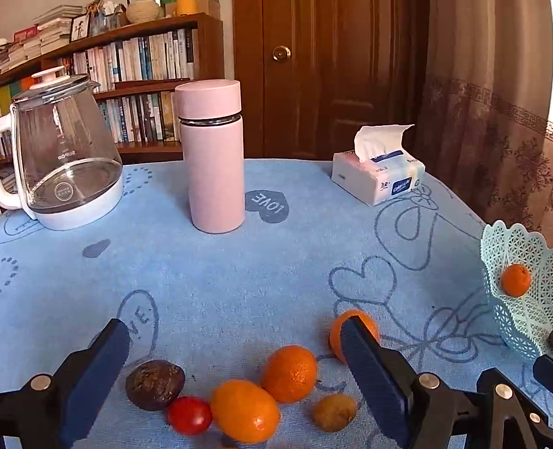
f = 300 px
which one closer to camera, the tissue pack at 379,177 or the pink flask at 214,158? The pink flask is closer.
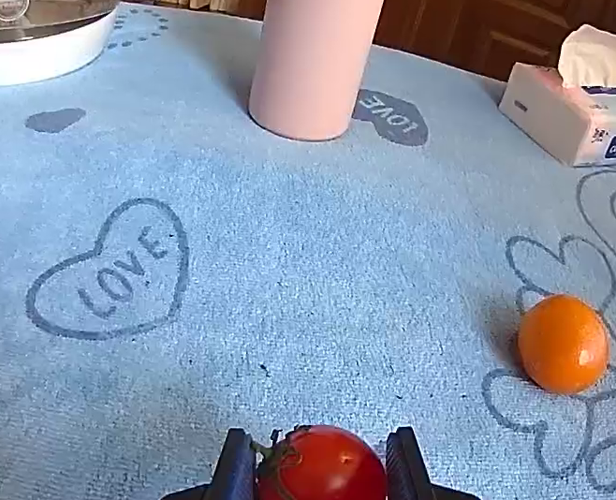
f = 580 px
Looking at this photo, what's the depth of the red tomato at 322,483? About 11.2cm.
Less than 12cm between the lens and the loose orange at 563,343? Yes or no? No.
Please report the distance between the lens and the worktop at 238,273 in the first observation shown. I'd say 27.5cm.
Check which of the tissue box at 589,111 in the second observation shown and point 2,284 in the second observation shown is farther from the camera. Probably the tissue box at 589,111 in the second observation shown.
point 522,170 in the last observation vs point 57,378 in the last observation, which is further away Farther: point 522,170 in the last observation
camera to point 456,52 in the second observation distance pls Depth: 125.5cm.
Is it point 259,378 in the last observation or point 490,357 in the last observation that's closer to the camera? It's point 259,378 in the last observation.
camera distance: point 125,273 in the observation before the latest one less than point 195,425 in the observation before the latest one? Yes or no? No.
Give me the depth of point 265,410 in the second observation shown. Roughly 18.3cm from the viewpoint.
